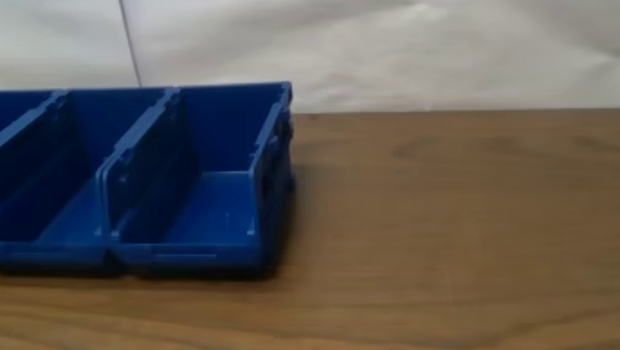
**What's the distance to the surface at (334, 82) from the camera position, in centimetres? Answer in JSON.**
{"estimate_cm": 61.2}

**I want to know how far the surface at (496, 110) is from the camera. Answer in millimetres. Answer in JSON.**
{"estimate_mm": 606}

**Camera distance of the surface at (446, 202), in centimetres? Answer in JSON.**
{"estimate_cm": 45.9}

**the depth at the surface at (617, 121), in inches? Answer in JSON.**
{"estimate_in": 22.2}

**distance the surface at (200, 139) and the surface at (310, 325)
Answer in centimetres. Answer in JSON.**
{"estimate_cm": 21.6}

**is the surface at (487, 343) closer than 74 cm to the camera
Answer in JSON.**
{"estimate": true}

